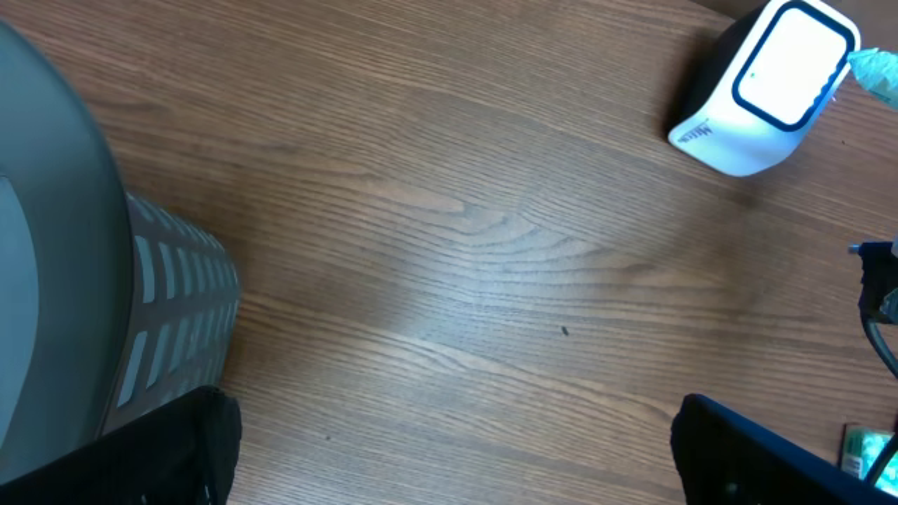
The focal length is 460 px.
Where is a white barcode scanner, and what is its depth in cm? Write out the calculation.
Location: (775, 69)
Edge pixels: (713, 53), (817, 114)
Size in the image = √((817 - 713)² + (114 - 53)²) = 121 px
Physical size ≈ 9.8 cm
Distance from the camera = focal length · physical size / size in the image = 460 · 9.8 / 121 = 37.3 cm
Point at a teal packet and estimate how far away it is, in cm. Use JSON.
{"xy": [874, 63], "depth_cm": 29.4}
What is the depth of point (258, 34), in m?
0.38
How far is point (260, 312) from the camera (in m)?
0.37
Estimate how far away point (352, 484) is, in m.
0.38
